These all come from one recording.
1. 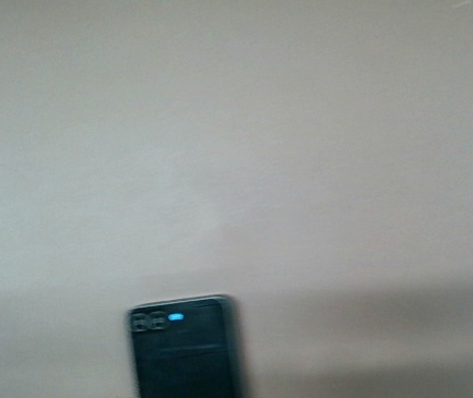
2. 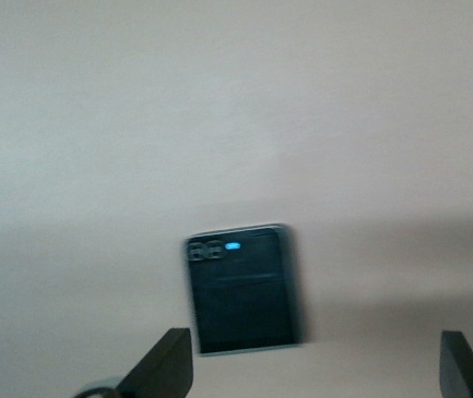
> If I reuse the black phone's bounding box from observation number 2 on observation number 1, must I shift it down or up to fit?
Down
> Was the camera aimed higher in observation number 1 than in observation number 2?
Yes
